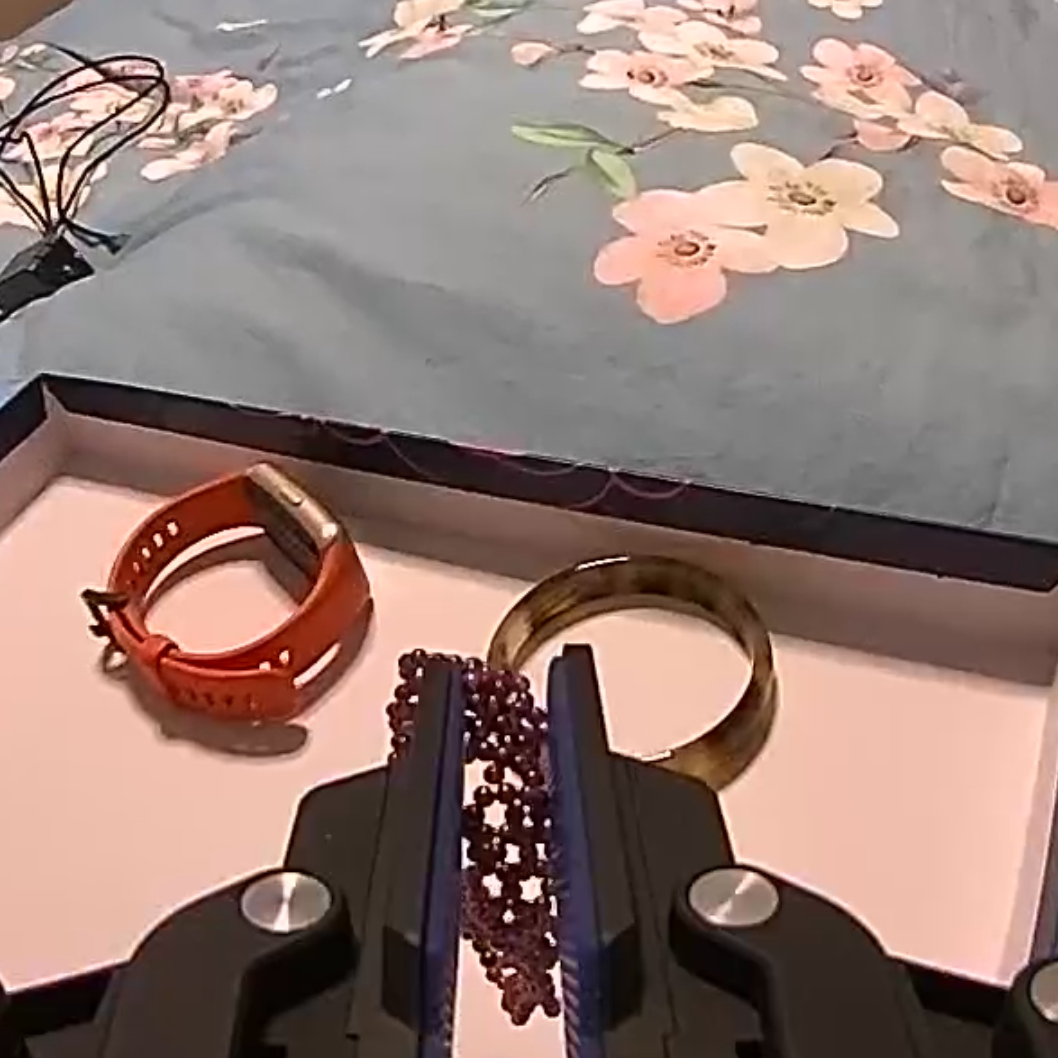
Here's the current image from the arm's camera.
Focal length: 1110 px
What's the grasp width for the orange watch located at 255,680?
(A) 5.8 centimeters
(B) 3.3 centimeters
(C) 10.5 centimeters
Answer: (A) 5.8 centimeters
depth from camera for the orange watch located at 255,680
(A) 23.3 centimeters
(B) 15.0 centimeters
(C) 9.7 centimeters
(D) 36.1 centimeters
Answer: (A) 23.3 centimeters
